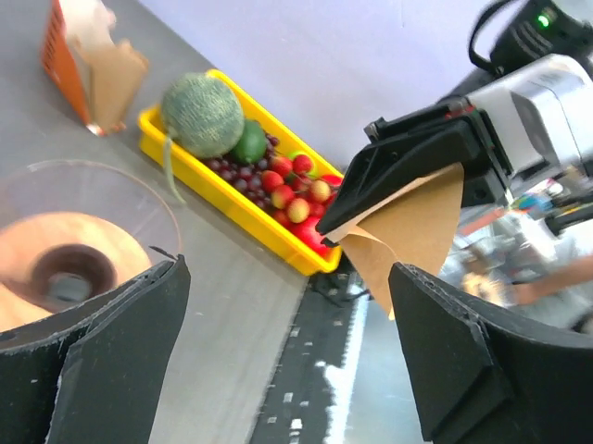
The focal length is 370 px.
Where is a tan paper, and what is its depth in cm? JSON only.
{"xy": [409, 228], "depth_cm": 23.6}
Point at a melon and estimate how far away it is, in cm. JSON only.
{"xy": [202, 117], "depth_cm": 48.6}
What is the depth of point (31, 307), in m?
0.246
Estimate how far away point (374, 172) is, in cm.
27.5
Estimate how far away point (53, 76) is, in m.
0.514
